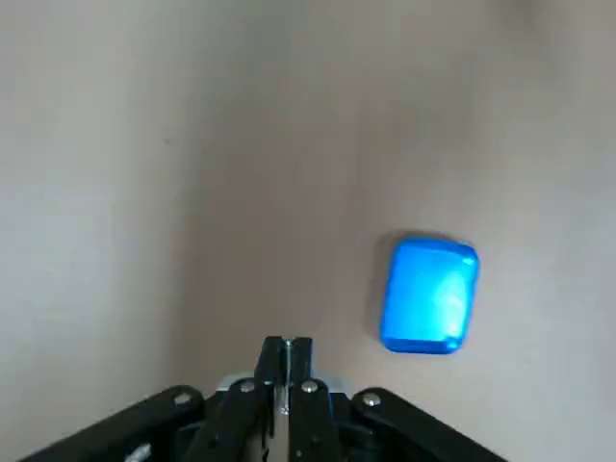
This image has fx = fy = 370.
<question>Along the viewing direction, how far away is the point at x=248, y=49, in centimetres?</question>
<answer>roughly 30.0 centimetres</answer>
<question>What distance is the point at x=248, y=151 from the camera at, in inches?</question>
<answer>roughly 12.2 inches</answer>
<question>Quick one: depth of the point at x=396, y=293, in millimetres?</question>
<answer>roughly 346 millimetres</answer>
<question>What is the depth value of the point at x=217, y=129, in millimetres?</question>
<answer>roughly 303 millimetres</answer>
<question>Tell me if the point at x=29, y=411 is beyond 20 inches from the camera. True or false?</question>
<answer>false</answer>
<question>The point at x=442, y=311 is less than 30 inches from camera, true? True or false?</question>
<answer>true</answer>
